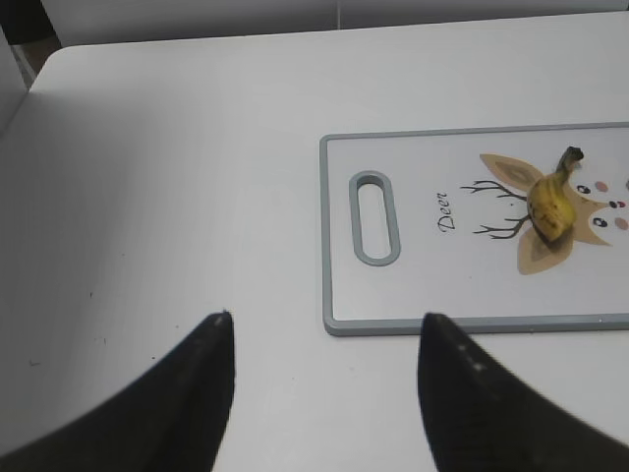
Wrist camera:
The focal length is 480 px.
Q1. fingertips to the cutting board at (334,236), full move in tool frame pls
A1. 1.1 centimetres to the right, 9.1 centimetres down, 29.7 centimetres forward.

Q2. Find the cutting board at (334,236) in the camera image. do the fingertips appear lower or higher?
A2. Lower.

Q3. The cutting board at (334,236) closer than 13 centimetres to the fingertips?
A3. Nope.

